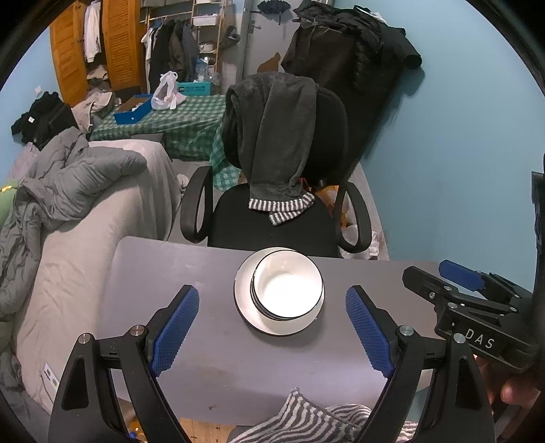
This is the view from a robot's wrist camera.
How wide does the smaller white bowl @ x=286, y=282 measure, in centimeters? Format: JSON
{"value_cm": 11.3}
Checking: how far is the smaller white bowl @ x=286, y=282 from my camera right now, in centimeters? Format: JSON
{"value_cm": 32.3}
